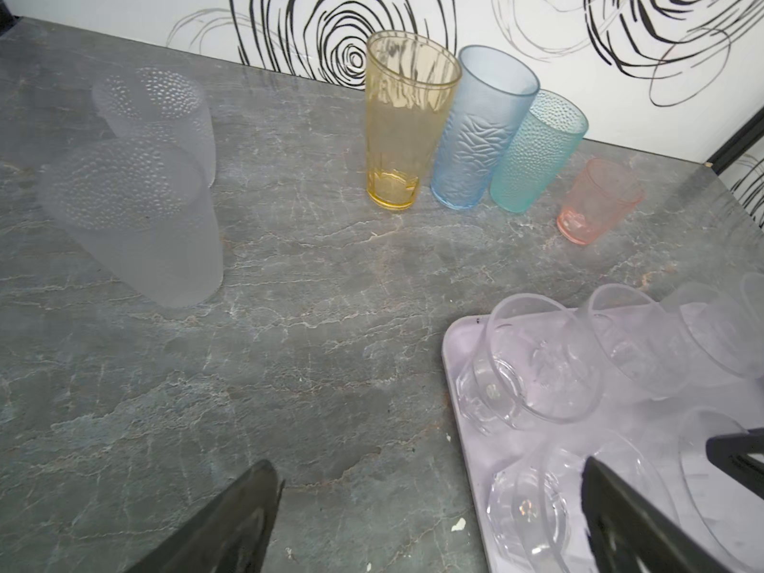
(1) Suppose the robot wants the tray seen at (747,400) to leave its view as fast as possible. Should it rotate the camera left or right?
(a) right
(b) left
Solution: b
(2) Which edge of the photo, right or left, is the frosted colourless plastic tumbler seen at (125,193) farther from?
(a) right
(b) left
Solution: a
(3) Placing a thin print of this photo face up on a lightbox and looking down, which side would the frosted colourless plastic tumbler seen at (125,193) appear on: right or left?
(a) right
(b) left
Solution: b
